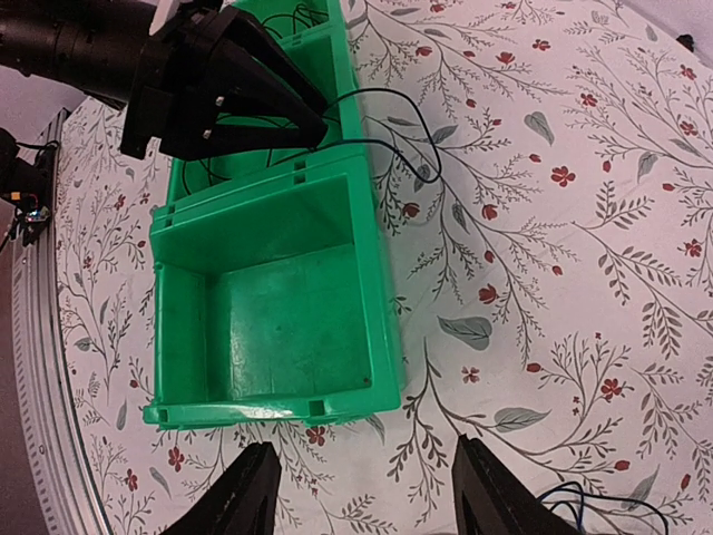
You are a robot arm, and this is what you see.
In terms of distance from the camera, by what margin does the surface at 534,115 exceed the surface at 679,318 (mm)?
Around 75 mm deeper.
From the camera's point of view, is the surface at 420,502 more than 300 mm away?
no
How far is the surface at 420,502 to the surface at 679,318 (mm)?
About 195 mm.
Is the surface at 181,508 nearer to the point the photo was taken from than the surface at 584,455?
no
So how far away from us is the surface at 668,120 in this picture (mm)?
216 mm, roughly.
